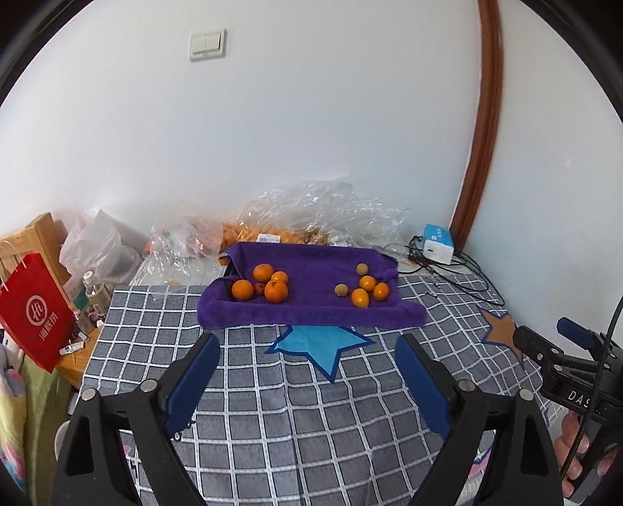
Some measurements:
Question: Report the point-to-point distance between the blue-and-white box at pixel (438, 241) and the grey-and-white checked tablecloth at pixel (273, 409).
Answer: ~58.0 centimeters.

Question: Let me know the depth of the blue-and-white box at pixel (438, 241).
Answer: ~59.4 centimeters.

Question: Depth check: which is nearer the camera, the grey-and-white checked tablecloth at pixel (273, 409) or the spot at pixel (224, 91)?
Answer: The grey-and-white checked tablecloth at pixel (273, 409).

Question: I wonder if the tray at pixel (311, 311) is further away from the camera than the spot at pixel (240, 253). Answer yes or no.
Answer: No.

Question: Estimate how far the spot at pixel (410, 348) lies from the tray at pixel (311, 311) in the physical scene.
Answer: ~28.8 centimeters.

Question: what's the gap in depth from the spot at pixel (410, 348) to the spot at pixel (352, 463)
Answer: ~11.5 centimeters.

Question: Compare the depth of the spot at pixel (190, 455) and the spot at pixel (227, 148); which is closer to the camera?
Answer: The spot at pixel (190, 455).

